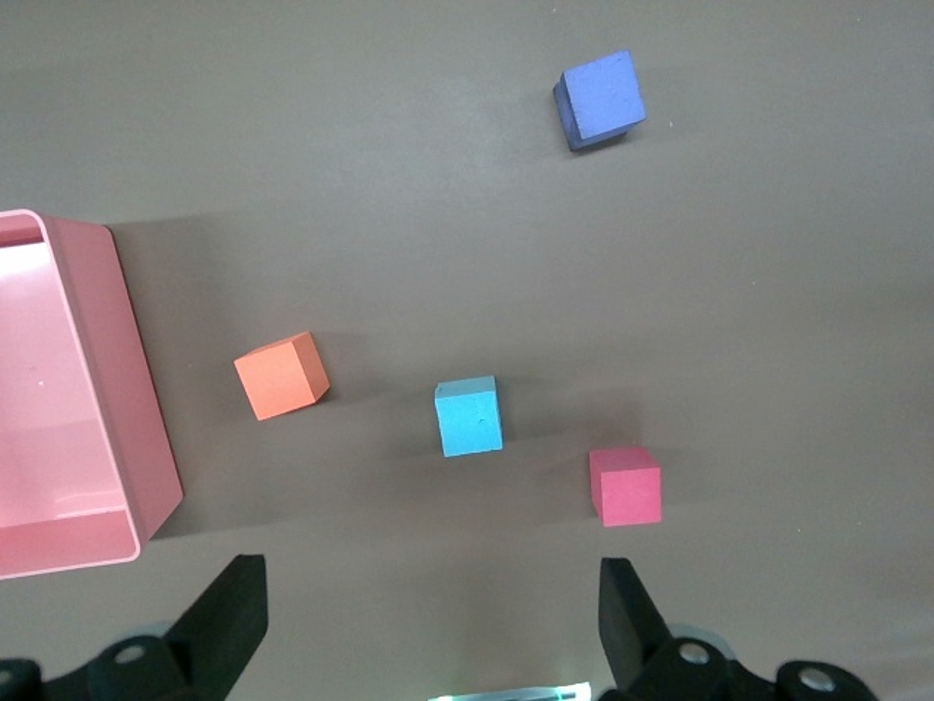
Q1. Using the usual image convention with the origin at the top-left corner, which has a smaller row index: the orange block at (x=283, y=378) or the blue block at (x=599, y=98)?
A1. the blue block

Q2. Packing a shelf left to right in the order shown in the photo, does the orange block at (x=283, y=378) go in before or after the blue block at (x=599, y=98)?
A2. before

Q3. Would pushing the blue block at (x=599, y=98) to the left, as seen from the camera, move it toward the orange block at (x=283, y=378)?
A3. yes

